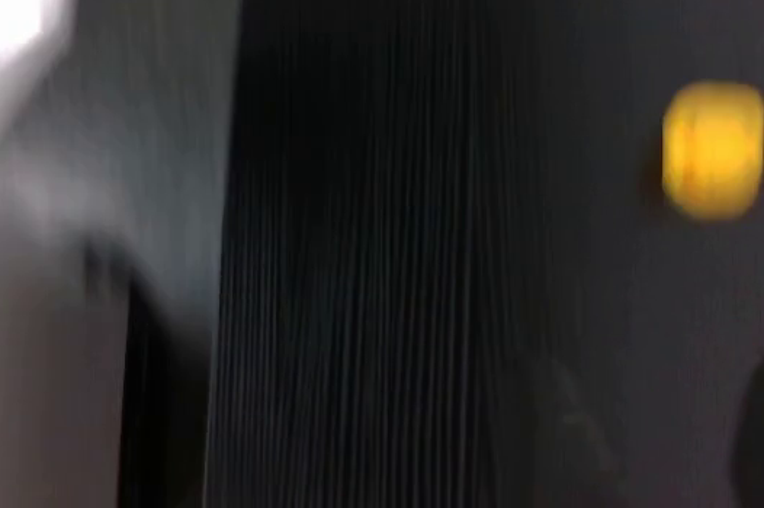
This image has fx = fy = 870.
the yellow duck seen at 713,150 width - 5.2 centimetres
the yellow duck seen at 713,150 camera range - 46.5 centimetres
